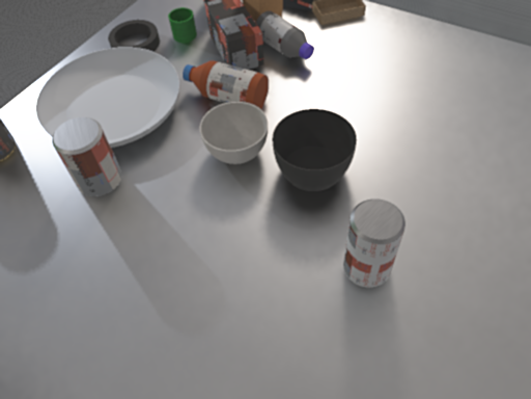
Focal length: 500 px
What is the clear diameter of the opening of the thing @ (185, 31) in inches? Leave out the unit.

1.8

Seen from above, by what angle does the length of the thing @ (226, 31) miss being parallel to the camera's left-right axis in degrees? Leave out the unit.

68

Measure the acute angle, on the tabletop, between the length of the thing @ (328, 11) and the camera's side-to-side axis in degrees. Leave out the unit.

16

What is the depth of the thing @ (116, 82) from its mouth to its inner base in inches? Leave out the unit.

1.3

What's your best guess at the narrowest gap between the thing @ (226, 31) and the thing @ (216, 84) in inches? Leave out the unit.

1.1

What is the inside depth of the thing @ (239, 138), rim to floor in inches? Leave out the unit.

2.2

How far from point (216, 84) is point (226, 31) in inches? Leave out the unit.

4.7

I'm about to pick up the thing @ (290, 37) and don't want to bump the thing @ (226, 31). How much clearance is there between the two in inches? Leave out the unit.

0.4

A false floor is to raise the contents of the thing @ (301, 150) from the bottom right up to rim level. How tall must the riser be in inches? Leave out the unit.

2.7

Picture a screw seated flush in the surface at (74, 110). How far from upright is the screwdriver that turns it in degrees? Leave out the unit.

0

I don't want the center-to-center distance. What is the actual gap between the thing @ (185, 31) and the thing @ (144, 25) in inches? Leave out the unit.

1.1

